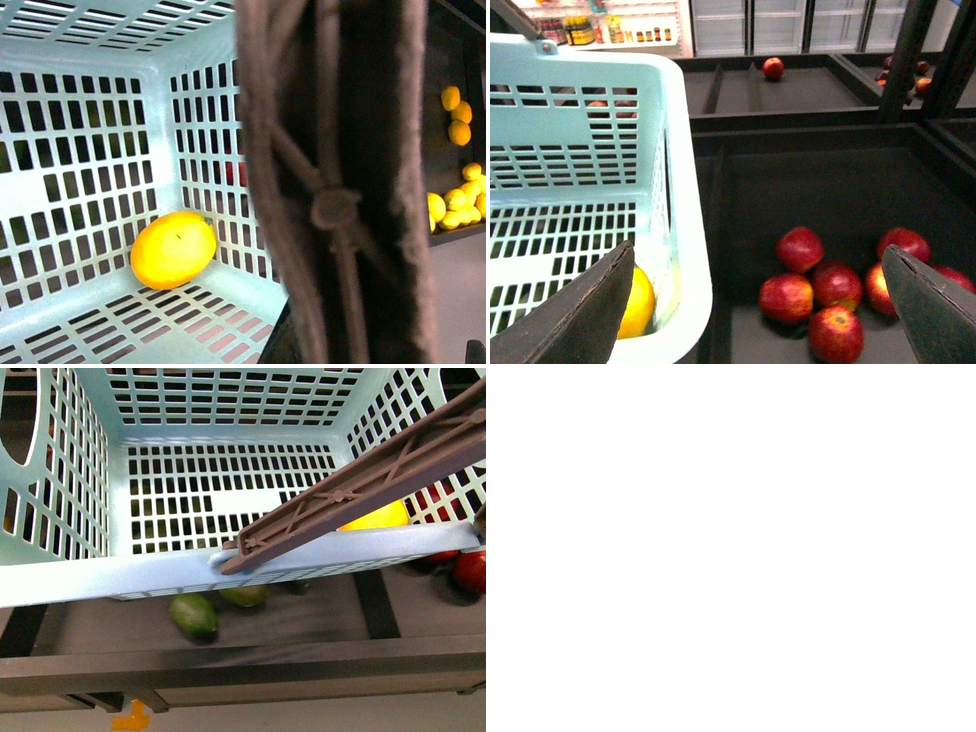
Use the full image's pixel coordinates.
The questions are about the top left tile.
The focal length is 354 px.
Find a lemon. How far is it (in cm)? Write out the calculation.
Location: (171, 249)
Edges: (137, 278), (207, 222)
Apparent size = √((207 − 137)² + (278 − 222)²) = 90 px
Actual size ≈ 7.8 cm
Depth = focal length × actual size / apparent size = 354 × 7.8 / 90 = 30.7 cm
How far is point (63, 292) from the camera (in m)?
0.289
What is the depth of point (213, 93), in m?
0.285
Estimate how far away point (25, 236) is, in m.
0.270
